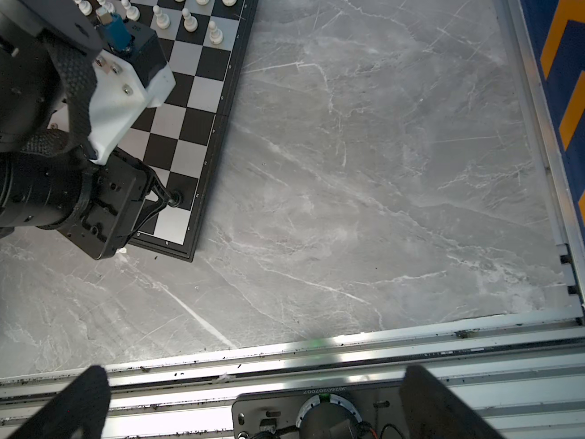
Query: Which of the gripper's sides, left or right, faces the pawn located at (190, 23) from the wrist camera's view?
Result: Left
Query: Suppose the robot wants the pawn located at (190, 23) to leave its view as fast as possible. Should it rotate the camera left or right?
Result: Right
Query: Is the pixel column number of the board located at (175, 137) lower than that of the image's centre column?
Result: Yes
